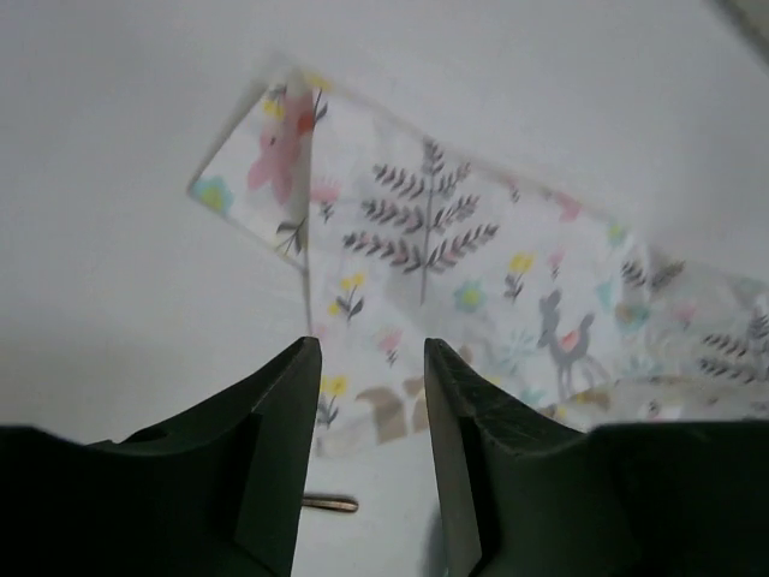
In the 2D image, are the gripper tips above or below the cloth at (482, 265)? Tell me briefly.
In the 2D image, the gripper tips are below the cloth at (482, 265).
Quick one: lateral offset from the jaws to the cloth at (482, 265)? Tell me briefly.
That's 0.077m right.
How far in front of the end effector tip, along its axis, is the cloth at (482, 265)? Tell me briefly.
0.158m or so.
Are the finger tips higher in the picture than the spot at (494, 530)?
Yes.
